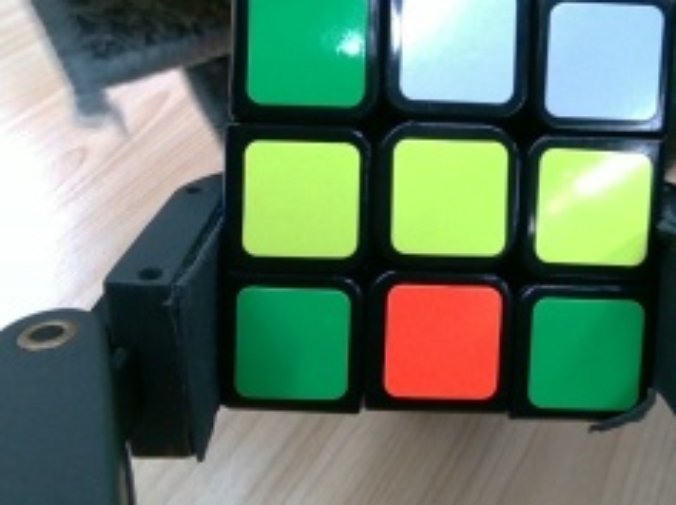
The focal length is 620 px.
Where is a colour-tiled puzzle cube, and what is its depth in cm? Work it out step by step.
Pixel: (452, 101)
Edges: (227, 188), (658, 204)
Apparent size = √((658 − 227)² + (204 − 188)²) = 431 px
True size ≈ 5.8 cm
Distance from the camera = focal length × true size ÷ apparent size = 620 × 5.8 ÷ 431 = 8.3 cm
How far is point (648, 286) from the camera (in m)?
0.08
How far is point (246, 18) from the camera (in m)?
0.08
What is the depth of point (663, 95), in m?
0.08
